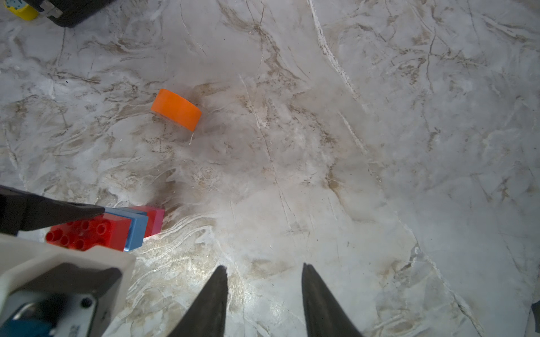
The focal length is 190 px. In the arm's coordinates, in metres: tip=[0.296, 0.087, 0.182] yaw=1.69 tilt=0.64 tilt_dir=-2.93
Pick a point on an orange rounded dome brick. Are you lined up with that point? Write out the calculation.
Orange rounded dome brick: at (171, 104)
Where the gripper would land if it went straight down: (274, 229)
Offset right in the picture: about -0.139 m
Offset up in the picture: about 0.153 m
Picture right, in the arm's axes = (cos(yaw), sin(yaw)) = (cos(1.69), sin(1.69)) = (-0.119, 0.993)
Picture up, in the arm's axes = (-sin(yaw), cos(yaw)) = (-0.993, -0.119)
Move = offset right * picture right + offset up * picture up = -0.139 * (-0.119, 0.993) + 0.153 * (-0.993, -0.119) = (-0.135, -0.156) m
Target = tip + move = (0.296, 0.087) + (-0.135, -0.156) = (0.161, -0.069) m
Distance to move = sqrt((-0.135)^2 + (-0.156)^2) = 0.206 m
Lined up (within 0.02 m)? 0.206 >= 0.02, so no
